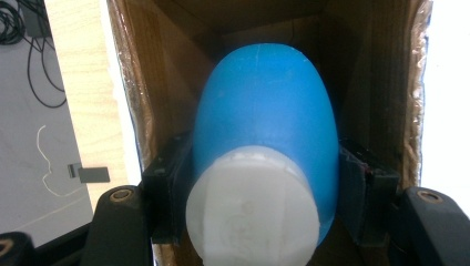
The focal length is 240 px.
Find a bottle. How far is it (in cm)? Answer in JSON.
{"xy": [262, 204], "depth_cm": 5.9}
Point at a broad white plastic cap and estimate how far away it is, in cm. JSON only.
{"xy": [253, 224], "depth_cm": 5.9}
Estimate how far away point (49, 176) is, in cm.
119.7
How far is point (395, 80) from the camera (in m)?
0.080
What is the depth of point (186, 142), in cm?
8.9
